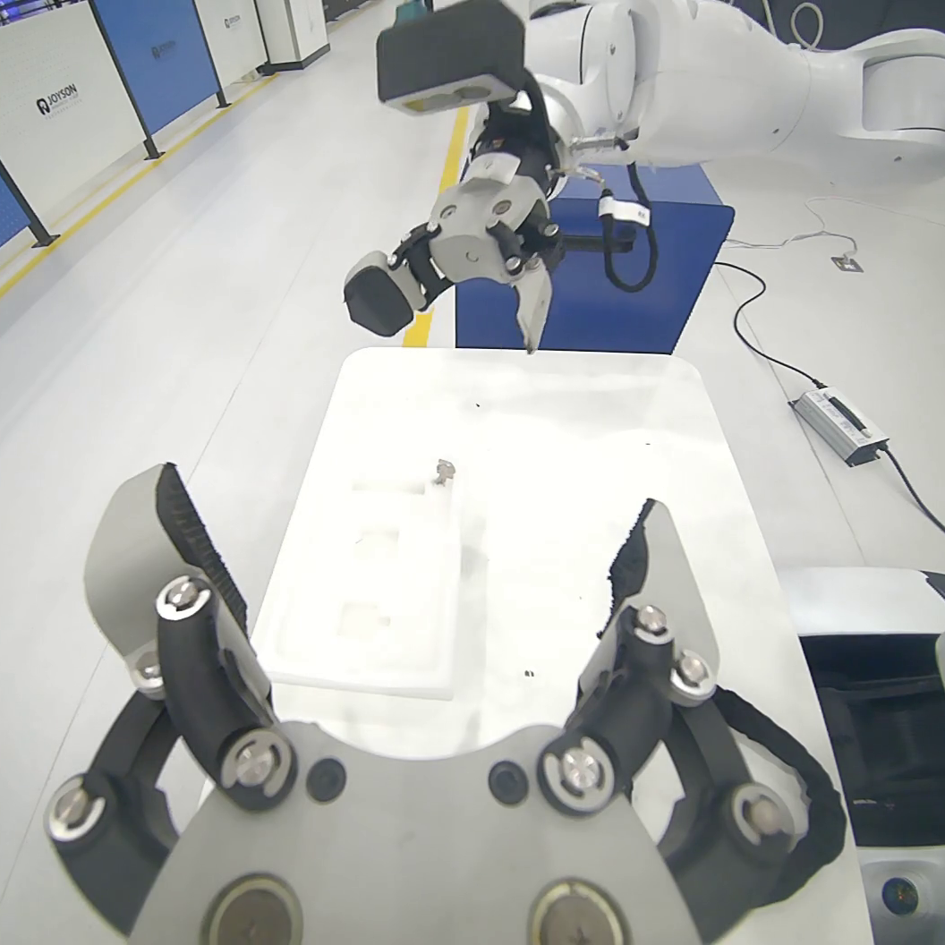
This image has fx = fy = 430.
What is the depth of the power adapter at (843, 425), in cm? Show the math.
Physical span ≈ 28.0 cm
Endpoints: (809, 391), (875, 457)
Span in pixels = √((875 − 809)² + (457 − 391)²) = 93 px
Depth = focal length × physical span ÷ span in pixels = 430 × 28.0 ÷ 93 = 129.5 cm
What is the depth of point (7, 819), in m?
0.840
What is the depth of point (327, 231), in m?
2.321
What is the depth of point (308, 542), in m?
0.502
